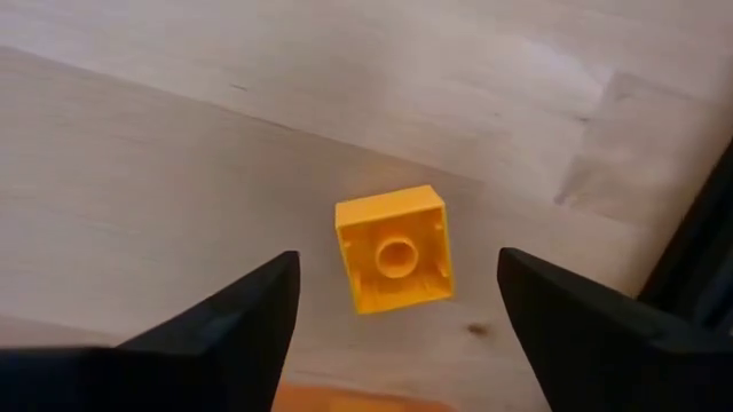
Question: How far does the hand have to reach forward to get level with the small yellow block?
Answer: 0.7 centimeters

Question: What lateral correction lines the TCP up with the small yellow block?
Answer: Left: 0.4 centimeters

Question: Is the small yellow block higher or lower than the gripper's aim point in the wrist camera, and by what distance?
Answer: Up: 1.2 centimeters

